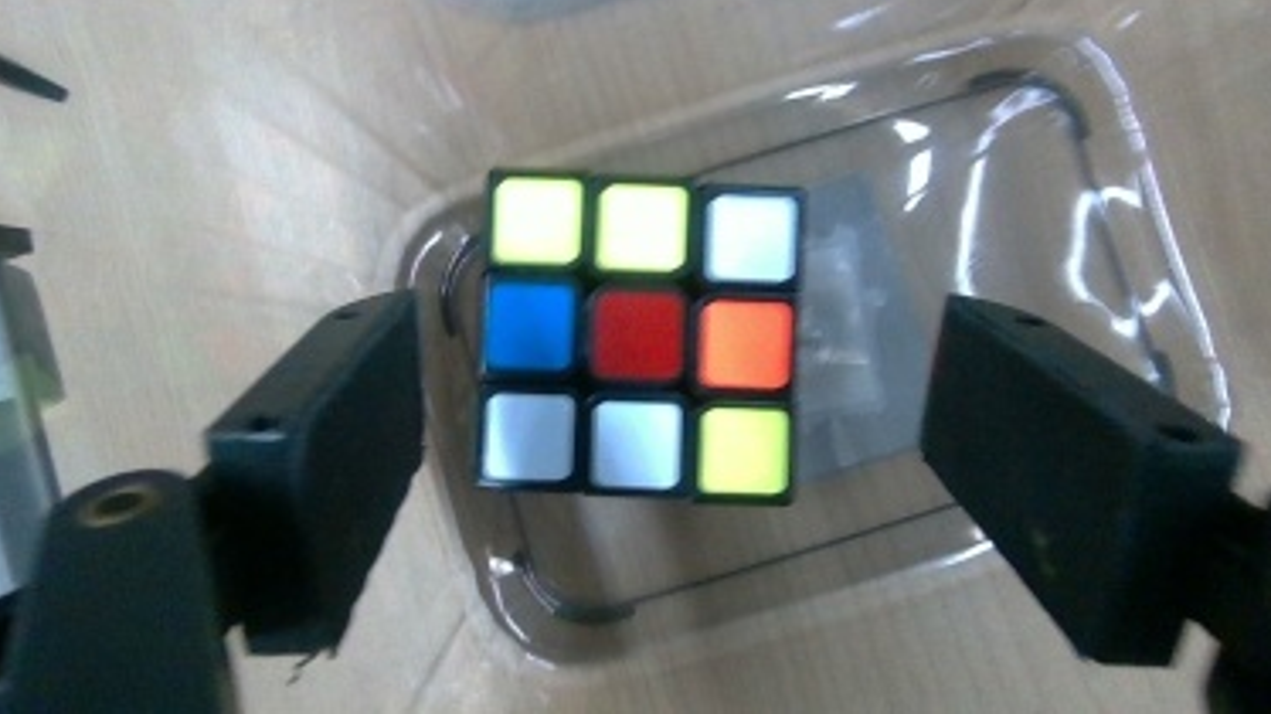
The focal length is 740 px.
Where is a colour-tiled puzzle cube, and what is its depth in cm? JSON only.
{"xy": [643, 270], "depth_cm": 12.9}
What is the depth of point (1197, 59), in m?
0.191
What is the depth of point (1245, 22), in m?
0.191
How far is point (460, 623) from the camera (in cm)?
18.9
